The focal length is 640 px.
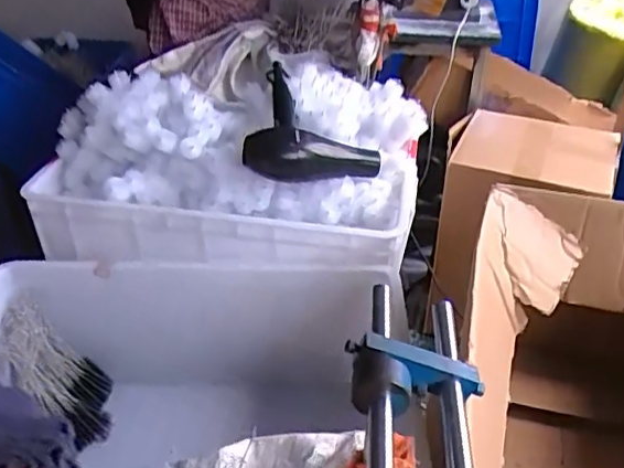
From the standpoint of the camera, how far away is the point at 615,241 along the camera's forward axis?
0.88 meters

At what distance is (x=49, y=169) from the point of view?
1.05m

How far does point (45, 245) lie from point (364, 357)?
779 mm

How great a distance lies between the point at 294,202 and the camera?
1025 mm

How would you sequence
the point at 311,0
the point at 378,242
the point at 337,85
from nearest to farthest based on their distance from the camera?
the point at 378,242 → the point at 337,85 → the point at 311,0

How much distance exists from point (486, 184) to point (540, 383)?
1.421 ft

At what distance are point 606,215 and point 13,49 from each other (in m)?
1.60

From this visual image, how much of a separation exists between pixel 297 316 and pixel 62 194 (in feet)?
1.36

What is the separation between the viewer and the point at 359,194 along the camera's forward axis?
1020 mm

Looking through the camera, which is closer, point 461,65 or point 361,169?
point 361,169

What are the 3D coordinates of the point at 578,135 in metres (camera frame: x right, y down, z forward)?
(0.560, -0.208, 1.345)

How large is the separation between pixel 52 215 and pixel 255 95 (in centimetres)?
40.1

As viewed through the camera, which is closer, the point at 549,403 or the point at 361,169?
the point at 549,403

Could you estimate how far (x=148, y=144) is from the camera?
40.87 inches

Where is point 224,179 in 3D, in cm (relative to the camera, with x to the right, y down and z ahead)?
(-14.1, -8.8, 102.2)

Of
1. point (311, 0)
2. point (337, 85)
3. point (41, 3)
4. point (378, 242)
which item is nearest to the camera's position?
point (378, 242)

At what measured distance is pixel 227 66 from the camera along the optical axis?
1402 millimetres

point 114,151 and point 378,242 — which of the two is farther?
point 114,151

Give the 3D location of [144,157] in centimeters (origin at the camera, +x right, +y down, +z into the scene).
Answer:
(-28.1, -12.9, 106.9)

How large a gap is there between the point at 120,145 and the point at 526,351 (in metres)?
0.76

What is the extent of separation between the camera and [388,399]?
15.84 inches

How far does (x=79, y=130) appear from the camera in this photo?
42.67 inches

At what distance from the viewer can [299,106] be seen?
44.45 inches
